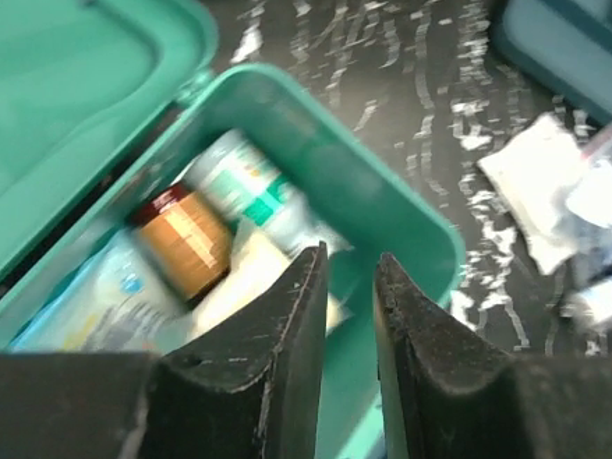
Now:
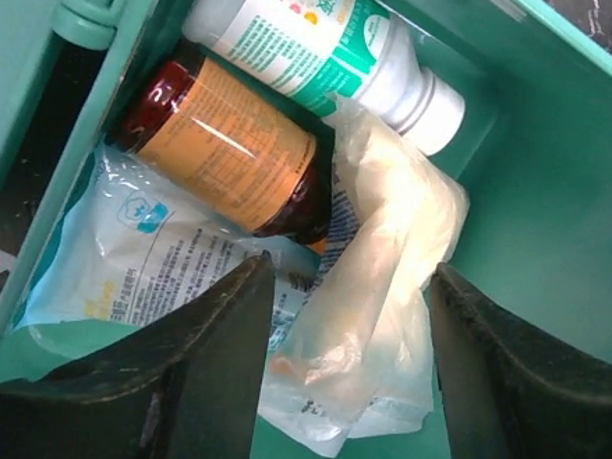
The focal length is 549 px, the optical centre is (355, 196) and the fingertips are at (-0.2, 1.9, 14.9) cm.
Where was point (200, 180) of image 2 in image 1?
[172, 251]
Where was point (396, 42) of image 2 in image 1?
[297, 197]
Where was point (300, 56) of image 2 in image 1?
[243, 192]
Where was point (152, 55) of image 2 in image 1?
[160, 181]
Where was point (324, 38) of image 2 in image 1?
[257, 185]
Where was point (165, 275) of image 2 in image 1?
[130, 317]
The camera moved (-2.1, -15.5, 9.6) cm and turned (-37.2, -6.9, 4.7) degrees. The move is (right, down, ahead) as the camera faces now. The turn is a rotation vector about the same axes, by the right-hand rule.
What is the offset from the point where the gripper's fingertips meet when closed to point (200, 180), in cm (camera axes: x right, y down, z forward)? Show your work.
In image 1: (172, 251)
Lens distortion: small
Without the rotation = (172, 251) rotated by (37.2, 6.9, -4.7) degrees = (213, -120)
Shift in y = -120 - 180 = -300 px
Pixels from centre = -120 - 196 = -316 px
Depth = (focal length × move down - pixels from centre × move ahead) / shift = (549 × (-15.5) - (-316) × 9.6) / (-300) = (-8509.5 - (-3033.6)) / (-300) = -5475.9 / (-300) = 18.3 cm
Right of the camera = (x - centre x) × depth / focal length = (200 - 355) × 18.3 / 549 = -5.2 cm
Down from the camera = (y - centre y) × depth / focal length = (180 - 196) × 18.3 / 549 = -0.5 cm
From the fingertips = (right, down, depth) - fingertips = (-5.2, -0.5, 18.3) - (-0.2, 1.9, 14.9) = (-5.0, -2.4, 3.4) cm
Is that point where the fingertips would close? no
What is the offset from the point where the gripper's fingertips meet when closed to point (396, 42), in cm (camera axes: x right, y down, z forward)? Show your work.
In image 1: (297, 197)
Lens distortion: small
Without the rotation = (297, 197) rotated by (37.2, 6.9, -4.7) degrees = (343, -214)
Shift in y = -214 - 42 = -256 px
Pixels from centre = -214 - 196 = -410 px
Depth = (focal length × move down - pixels from centre × move ahead) / shift = (549 × (-15.5) - (-410) × 9.6) / (-256) = (-8509.5 - (-3936)) / (-256) = -4573.5 / (-256) = 17.9 cm
Right of the camera = (x - centre x) × depth / focal length = (396 - 355) × 17.9 / 549 = 1.3 cm
Down from the camera = (y - centre y) × depth / focal length = (42 - 196) × 17.9 / 549 = -5.0 cm
From the fingertips = (right, down, depth) - fingertips = (1.3, -5.0, 17.9) - (-0.2, 1.9, 14.9) = (1.5, -6.9, 3.0) cm
Is that point where the fingertips would close? no
